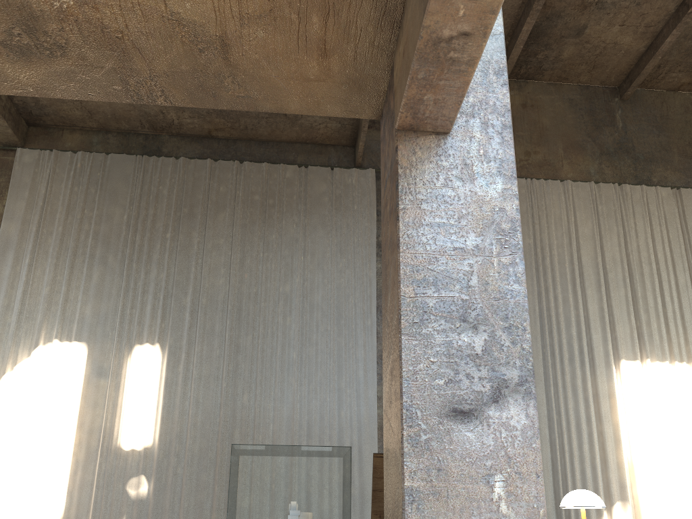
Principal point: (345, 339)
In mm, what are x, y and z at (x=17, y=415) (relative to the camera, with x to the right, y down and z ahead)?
(-6086, 1400, 11017)

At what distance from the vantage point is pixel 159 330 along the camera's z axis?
38.2ft

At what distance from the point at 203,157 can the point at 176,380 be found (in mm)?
5091

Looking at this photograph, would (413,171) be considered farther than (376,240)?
No

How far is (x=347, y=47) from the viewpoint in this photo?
3621 millimetres

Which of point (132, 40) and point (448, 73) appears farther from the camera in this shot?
point (132, 40)

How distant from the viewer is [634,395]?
40.0ft

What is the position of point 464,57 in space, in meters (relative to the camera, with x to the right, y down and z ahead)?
(0.60, -1.42, 2.98)

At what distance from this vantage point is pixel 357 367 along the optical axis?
11.8 meters

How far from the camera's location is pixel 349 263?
12.5m

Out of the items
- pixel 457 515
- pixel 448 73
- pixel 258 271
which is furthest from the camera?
pixel 258 271

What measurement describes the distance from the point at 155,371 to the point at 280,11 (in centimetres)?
903

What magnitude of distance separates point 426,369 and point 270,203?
33.9 feet

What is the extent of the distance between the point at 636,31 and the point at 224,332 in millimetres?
11139

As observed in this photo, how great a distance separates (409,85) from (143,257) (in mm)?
10015

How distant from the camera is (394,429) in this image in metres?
3.21

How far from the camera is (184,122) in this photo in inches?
505

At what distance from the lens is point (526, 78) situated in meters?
14.5

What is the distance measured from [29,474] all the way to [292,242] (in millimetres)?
6659

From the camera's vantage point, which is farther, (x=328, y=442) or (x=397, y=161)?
(x=328, y=442)

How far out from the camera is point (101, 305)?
11.7 meters

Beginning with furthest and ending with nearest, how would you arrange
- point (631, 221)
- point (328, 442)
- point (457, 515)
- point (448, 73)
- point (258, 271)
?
point (631, 221) → point (258, 271) → point (328, 442) → point (448, 73) → point (457, 515)

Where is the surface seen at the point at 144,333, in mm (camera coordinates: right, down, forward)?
(-3962, -124, 11665)
